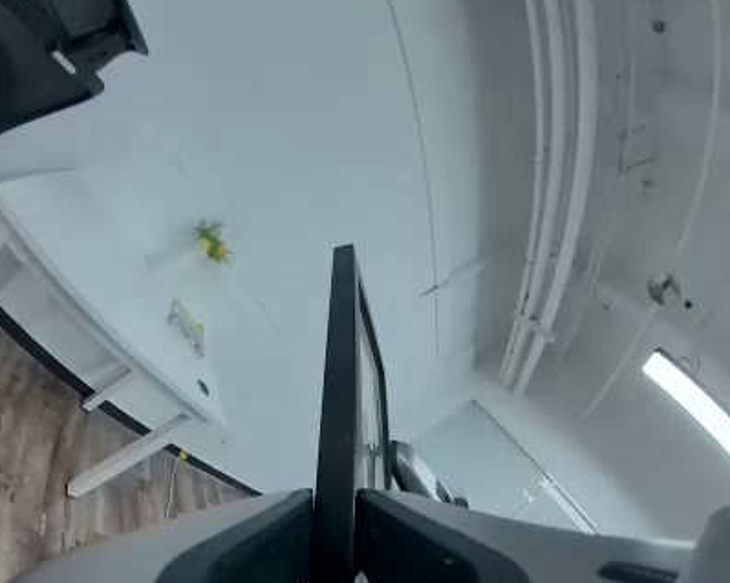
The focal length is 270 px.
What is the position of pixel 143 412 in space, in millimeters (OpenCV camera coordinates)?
(-1255, 628, 1170)

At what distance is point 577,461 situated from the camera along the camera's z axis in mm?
1952

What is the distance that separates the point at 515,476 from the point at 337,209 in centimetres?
261.3

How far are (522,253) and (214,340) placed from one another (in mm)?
2549

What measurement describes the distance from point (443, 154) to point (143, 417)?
7.509 feet

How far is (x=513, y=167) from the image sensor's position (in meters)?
1.896

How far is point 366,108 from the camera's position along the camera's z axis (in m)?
1.227

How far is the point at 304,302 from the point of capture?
1480 millimetres

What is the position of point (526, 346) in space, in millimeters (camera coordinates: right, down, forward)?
(1466, 441, 2314)

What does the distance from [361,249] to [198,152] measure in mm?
904

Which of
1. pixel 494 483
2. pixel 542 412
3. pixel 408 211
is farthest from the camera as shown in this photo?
pixel 542 412

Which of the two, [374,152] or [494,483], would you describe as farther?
[494,483]

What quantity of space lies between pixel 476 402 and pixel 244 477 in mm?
2337

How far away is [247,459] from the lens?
1.733m

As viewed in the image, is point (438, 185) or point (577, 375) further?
point (577, 375)

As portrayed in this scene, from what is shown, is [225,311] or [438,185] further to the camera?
[438,185]

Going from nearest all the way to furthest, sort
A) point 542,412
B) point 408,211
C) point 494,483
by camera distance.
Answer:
point 408,211, point 494,483, point 542,412

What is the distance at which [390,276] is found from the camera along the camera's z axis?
1.729 m

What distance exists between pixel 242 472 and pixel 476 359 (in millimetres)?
2570

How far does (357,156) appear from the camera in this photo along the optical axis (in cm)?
130.7

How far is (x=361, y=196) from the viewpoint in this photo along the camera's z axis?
4.605 ft

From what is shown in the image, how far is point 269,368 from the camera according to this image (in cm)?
152.0

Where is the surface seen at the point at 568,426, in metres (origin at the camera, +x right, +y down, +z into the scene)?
(2.049, 1.216, 2.203)
